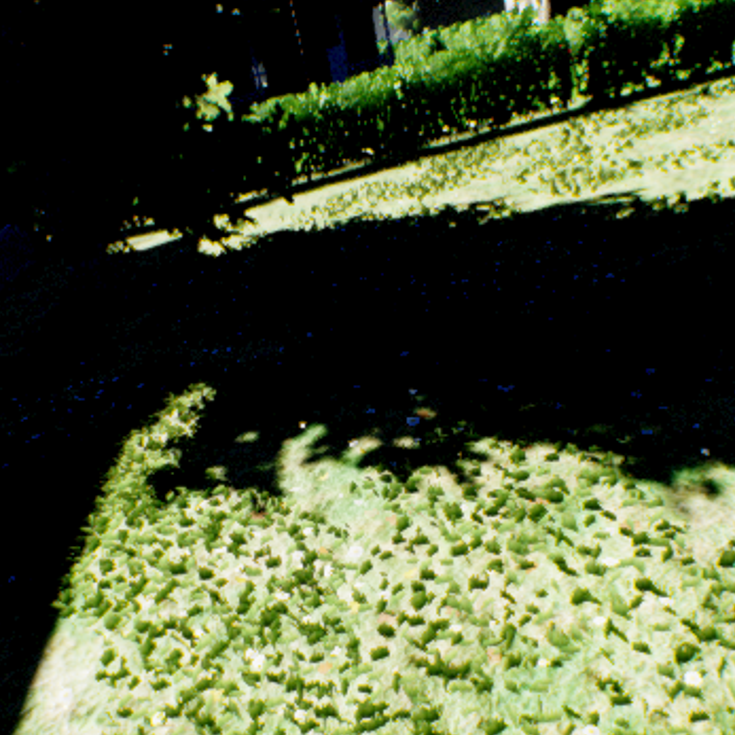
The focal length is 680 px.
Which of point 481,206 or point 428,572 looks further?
point 481,206

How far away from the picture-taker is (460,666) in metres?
3.15

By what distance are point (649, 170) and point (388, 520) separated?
9.42 m

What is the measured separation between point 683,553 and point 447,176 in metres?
12.5

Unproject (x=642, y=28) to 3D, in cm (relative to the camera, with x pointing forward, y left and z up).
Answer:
(1904, -680, 820)

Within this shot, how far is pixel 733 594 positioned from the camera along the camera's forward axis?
3328mm

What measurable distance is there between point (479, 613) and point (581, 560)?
683 millimetres

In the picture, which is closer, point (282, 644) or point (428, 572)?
point (282, 644)

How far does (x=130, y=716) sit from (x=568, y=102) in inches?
821

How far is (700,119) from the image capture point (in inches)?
575

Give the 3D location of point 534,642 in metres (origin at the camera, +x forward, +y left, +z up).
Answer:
(3.22, -0.83, -1.37)

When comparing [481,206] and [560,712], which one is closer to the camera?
[560,712]

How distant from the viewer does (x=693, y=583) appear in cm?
341

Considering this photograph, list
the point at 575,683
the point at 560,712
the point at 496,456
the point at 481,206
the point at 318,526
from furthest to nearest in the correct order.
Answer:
the point at 481,206 → the point at 496,456 → the point at 318,526 → the point at 575,683 → the point at 560,712

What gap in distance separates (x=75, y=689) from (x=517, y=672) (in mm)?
2486

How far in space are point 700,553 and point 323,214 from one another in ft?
39.9

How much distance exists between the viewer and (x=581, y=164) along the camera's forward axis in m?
13.3

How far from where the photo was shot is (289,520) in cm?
473

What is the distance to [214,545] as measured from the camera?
452cm

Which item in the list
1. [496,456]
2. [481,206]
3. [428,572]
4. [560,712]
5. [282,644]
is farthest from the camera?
[481,206]

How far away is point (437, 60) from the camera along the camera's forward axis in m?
19.4

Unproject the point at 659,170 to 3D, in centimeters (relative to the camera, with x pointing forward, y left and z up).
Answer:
(1163, -457, 297)

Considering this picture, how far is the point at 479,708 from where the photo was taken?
2944mm
